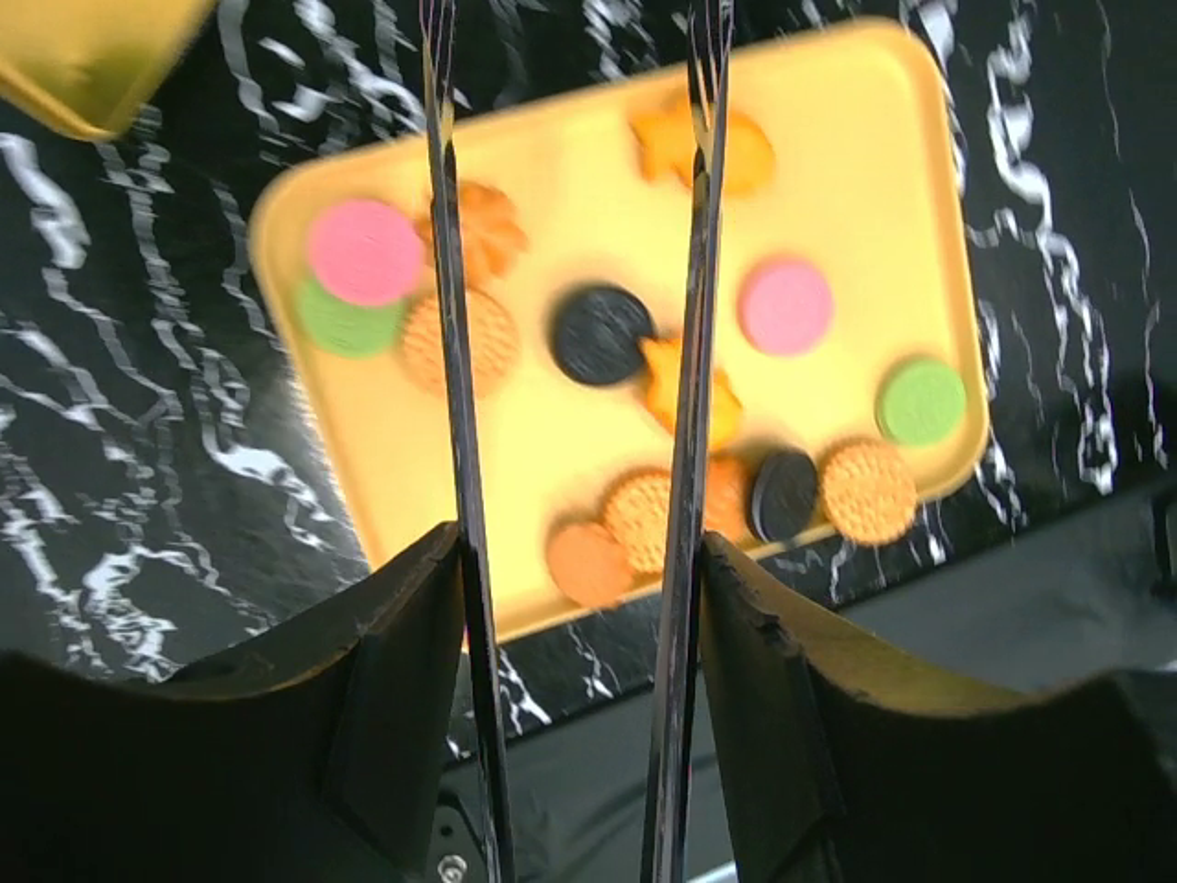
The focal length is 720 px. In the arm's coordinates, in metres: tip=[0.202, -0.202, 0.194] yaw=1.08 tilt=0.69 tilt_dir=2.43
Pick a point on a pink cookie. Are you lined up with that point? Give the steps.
Pink cookie: at (365, 252)
Where the gripper would land if lowered vertically: (514, 412)
Offset right in the picture ≈ -0.061 m
Offset up in the picture ≈ 0.068 m
Picture right, in the arm's axes = (cos(yaw), sin(yaw)) = (cos(1.08), sin(1.08)) = (0.471, 0.882)
Picture up, in the arm's axes = (-sin(yaw), cos(yaw)) = (-0.882, 0.471)
Move = offset right * picture right + offset up * picture up = -0.061 * (0.471, 0.882) + 0.068 * (-0.882, 0.471) = (-0.089, -0.022) m
Goal = tip + move = (0.202, -0.202) + (-0.089, -0.022) = (0.113, -0.224) m
Distance to move = sqrt((-0.089)^2 + (-0.022)^2) = 0.092 m
Lined up (within 0.02 m)? 0.092 >= 0.02, so no
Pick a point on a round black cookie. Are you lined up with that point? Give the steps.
Round black cookie: at (598, 326)
Where the gripper would land if lowered vertically: (514, 412)
Offset right in the picture ≈ 0.036 m
Offset up in the picture ≈ 0.040 m
Picture right, in the arm's axes = (cos(yaw), sin(yaw)) = (cos(1.08), sin(1.08)) = (0.471, 0.882)
Picture up, in the arm's axes = (-sin(yaw), cos(yaw)) = (-0.882, 0.471)
Move = offset right * picture right + offset up * picture up = 0.036 * (0.471, 0.882) + 0.040 * (-0.882, 0.471) = (-0.018, 0.051) m
Goal = tip + move = (0.202, -0.202) + (-0.018, 0.051) = (0.184, -0.151) m
Distance to move = sqrt((-0.018)^2 + 0.051^2) = 0.054 m
Lined up (within 0.02 m)? 0.054 >= 0.02, so no
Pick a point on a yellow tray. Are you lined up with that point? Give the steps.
Yellow tray: at (848, 100)
Where the gripper would land if lowered vertically: (514, 412)
Offset right in the picture ≈ 0.151 m
Offset up in the picture ≈ 0.143 m
Picture right, in the arm's axes = (cos(yaw), sin(yaw)) = (cos(1.08), sin(1.08)) = (0.471, 0.882)
Picture up, in the arm's axes = (-sin(yaw), cos(yaw)) = (-0.882, 0.471)
Move = offset right * picture right + offset up * picture up = 0.151 * (0.471, 0.882) + 0.143 * (-0.882, 0.471) = (-0.055, 0.201) m
Goal = tip + move = (0.202, -0.202) + (-0.055, 0.201) = (0.147, -0.001) m
Distance to move = sqrt((-0.055)^2 + 0.201^2) = 0.208 m
Lined up (within 0.02 m)? 0.208 >= 0.02, so no
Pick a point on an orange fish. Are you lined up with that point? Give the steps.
Orange fish: at (664, 129)
Where the gripper would land if lowered vertically: (514, 412)
Offset right in the picture ≈ 0.062 m
Offset up in the picture ≈ 0.123 m
Picture right, in the arm's axes = (cos(yaw), sin(yaw)) = (cos(1.08), sin(1.08)) = (0.471, 0.882)
Picture up, in the arm's axes = (-sin(yaw), cos(yaw)) = (-0.882, 0.471)
Move = offset right * picture right + offset up * picture up = 0.062 * (0.471, 0.882) + 0.123 * (-0.882, 0.471) = (-0.079, 0.113) m
Goal = tip + move = (0.202, -0.202) + (-0.079, 0.113) = (0.123, -0.089) m
Distance to move = sqrt((-0.079)^2 + 0.113^2) = 0.138 m
Lined up (within 0.02 m)? 0.138 >= 0.02, so no
